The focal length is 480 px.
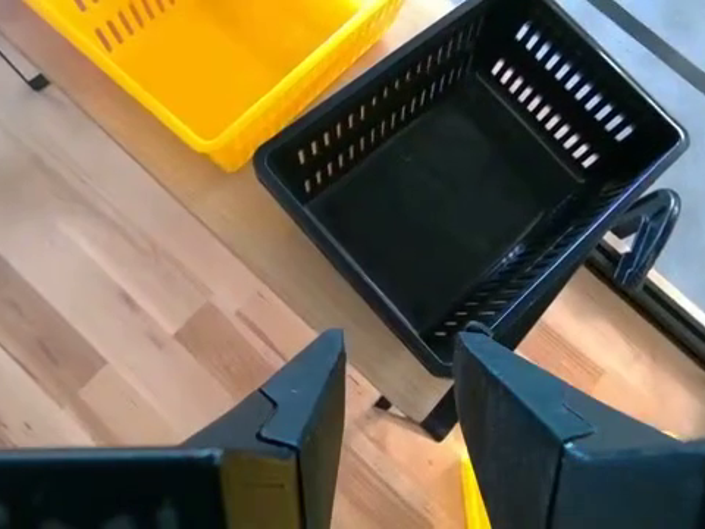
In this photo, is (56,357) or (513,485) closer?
(513,485)

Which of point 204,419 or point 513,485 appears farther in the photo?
point 204,419

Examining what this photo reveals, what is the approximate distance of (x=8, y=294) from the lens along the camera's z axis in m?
0.358

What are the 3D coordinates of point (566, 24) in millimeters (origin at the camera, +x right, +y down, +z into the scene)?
(98, -110, 215)

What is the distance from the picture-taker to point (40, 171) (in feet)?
1.264

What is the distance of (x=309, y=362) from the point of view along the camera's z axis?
0.085 m

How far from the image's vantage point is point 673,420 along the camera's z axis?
0.389m

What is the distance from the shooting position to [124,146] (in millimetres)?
243

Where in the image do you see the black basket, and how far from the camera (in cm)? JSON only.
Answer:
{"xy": [469, 175], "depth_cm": 25.8}

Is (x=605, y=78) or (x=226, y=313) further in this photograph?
(x=226, y=313)

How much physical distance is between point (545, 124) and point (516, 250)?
0.072m

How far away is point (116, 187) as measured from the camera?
15.32 inches

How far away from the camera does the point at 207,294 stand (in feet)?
1.233

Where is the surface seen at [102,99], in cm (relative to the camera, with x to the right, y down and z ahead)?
(-13.0, -8.6, 24.6)

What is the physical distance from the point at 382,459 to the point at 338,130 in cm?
25.6

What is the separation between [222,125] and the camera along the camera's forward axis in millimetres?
249

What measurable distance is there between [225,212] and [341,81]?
9.6cm

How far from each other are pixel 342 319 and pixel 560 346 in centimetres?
24.5
